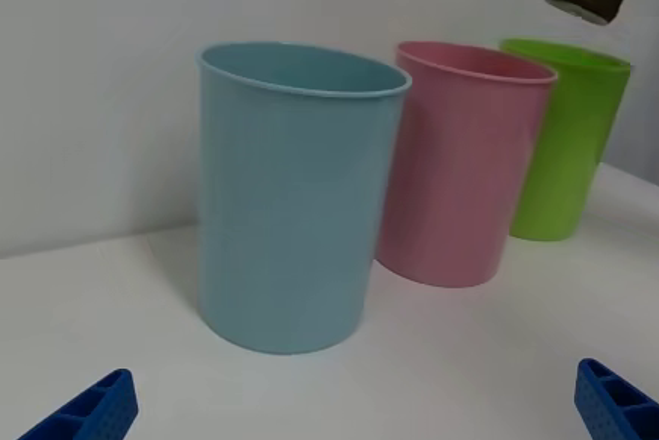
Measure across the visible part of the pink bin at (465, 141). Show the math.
Physical size ≈ 24.6 cm
Edges: (413, 278), (482, 48)
Size in pixels = √((482 − 413)² + (278 − 48)²) = 240 px
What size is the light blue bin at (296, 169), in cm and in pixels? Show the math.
Physical size ≈ 25.5 cm
Edges: (304, 46), (304, 351)
Size in pixels = 351 − 46 = 305 px
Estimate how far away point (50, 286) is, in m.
0.492
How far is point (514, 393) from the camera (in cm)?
45.4
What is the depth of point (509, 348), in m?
0.504
